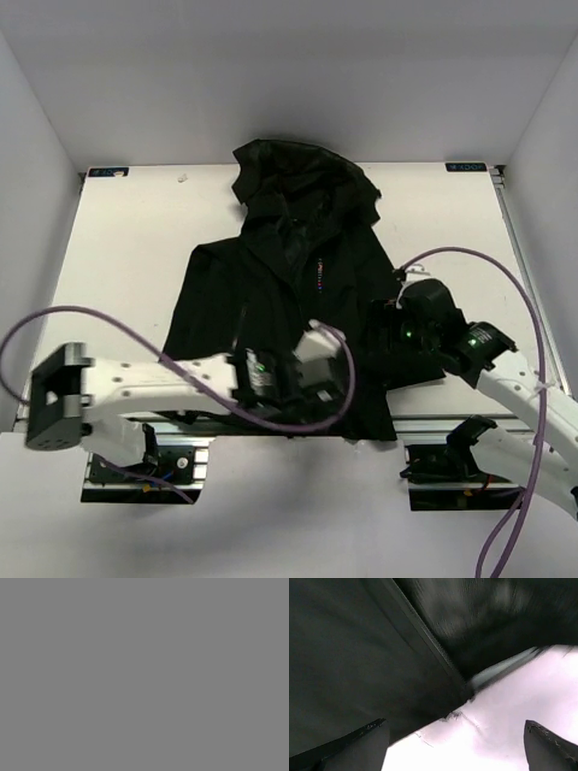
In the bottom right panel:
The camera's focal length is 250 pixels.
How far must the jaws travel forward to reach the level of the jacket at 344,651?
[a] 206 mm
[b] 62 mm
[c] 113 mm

b

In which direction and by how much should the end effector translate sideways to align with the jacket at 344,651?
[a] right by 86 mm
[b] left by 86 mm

b

